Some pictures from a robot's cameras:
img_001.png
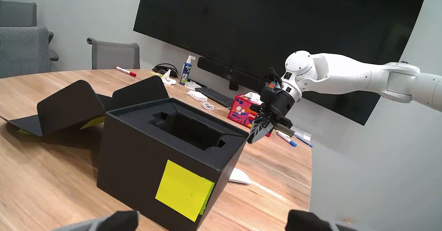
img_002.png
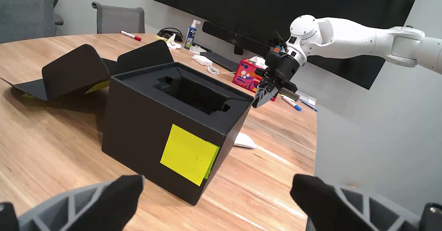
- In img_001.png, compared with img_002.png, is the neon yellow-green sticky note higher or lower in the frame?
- lower
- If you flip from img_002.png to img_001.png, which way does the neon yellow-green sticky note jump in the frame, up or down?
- down
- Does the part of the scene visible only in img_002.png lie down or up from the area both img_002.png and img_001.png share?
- down
